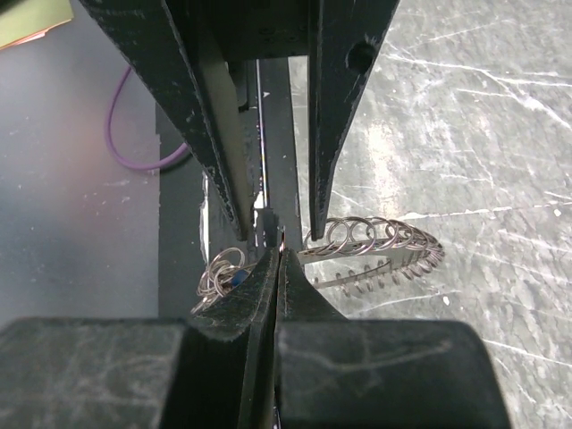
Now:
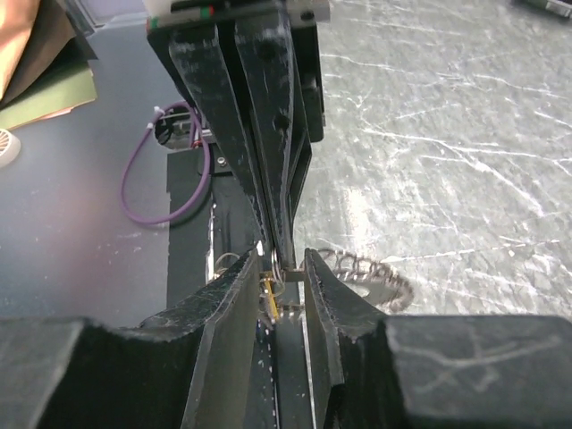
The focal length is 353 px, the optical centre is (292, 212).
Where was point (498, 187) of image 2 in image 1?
[550, 130]
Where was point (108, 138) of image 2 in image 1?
[89, 69]
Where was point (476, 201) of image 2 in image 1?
[521, 147]
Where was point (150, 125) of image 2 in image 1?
hidden
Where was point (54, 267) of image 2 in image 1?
[41, 218]
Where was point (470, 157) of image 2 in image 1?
[519, 91]
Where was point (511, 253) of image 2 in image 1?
[557, 212]
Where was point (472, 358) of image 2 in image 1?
on the gripper
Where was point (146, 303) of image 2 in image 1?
[137, 259]
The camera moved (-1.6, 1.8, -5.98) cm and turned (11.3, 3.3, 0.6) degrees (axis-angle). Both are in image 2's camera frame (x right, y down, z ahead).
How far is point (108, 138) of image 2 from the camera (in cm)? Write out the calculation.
Match in image 1: (89, 69)
Lens distortion: small
Corrected for the turn = (89, 69) rotated by (-11.3, -3.3, -0.6) degrees = (73, 144)
Shift in x = 73 − 108 = -35 px
Pixels from centre = 73 − 292 = -219 px
Depth = (focal length × move right − pixels from centre × move ahead) / shift = (353 × (-1.6) − (-219) × (-5.98)) / (-35) = (-564.8 − 1309.62) / (-35) = -1874.42 / (-35) = 53.6 cm
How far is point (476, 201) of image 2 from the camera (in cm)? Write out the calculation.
Match in image 1: (521, 147)
Lens distortion: small
Corrected for the turn = (521, 147) rotated by (-11.3, -3.3, -0.6) degrees = (489, 216)
Shift in y = 216 − 201 = 15 px
Pixels from centre = 216 − 212 = 4 px
Depth = (focal length × move down − pixels from centre × move ahead) / shift = (353 × 1.8 − 4 × (-5.98)) / 15 = (635.4 − (-23.92)) / 15 = 659.32 / 15 = 44.0 cm
